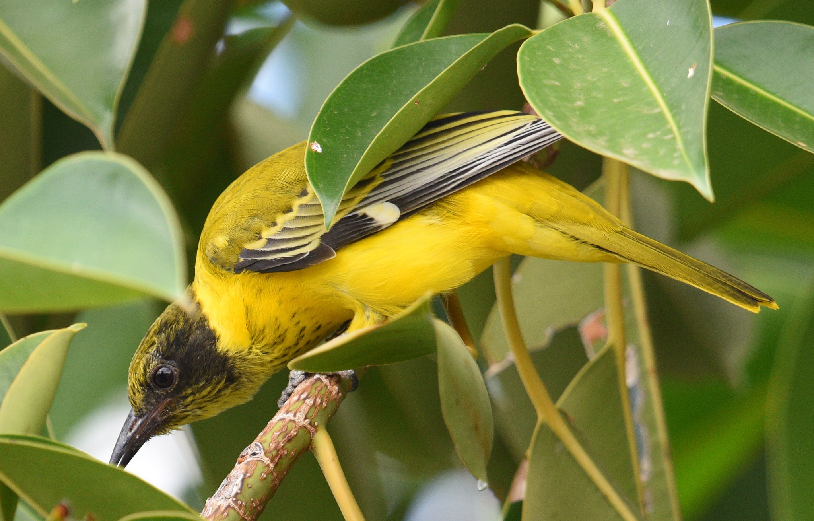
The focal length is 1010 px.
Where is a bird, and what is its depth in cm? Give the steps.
Location: (370, 257)
Edge pixels: (130, 365), (575, 189)
Size in the image = sqrt((575 - 130)^2 + (365 - 189)^2) = 479 px
Physical size ≈ 14.5 cm
Distance from the camera = focal length * physical size / size in the image = 1010 * 14.5 / 479 = 30.6 cm
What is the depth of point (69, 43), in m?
0.236
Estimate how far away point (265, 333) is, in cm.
32.5
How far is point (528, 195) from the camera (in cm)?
29.5
